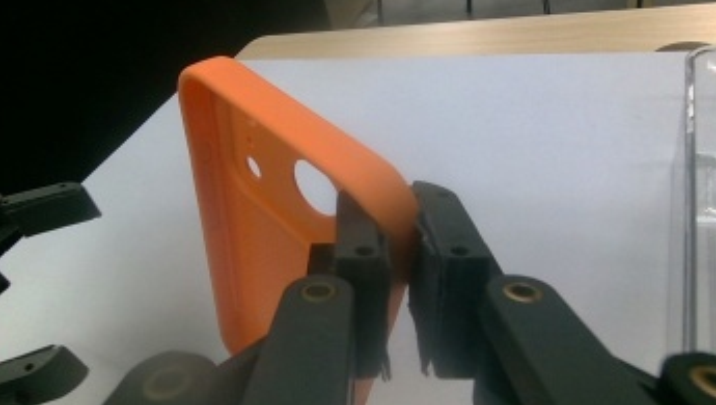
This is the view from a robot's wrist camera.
**Question:** Estimate the distance from the camera to point (457, 146).
[a] 34.4 cm
[b] 74.4 cm
[c] 50.6 cm
**Answer:** [a] 34.4 cm

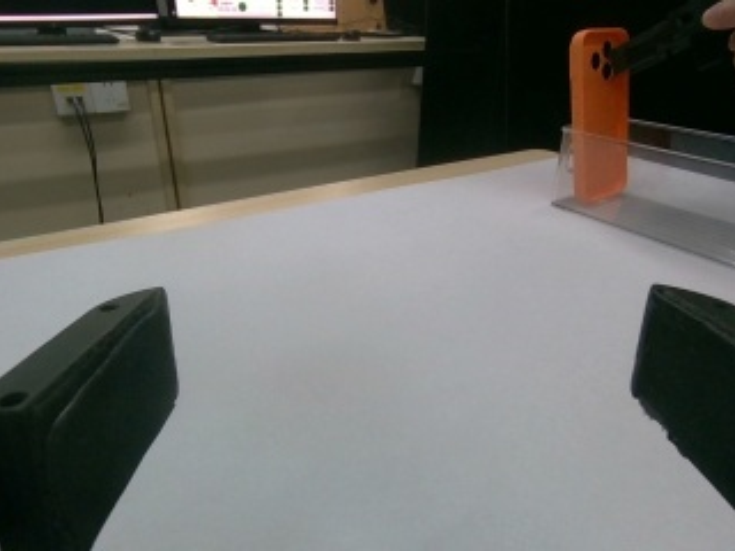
**Question:** Estimate the distance from the camera to point (10, 317).
[a] 27.7 cm
[b] 53.2 cm
**Answer:** [a] 27.7 cm

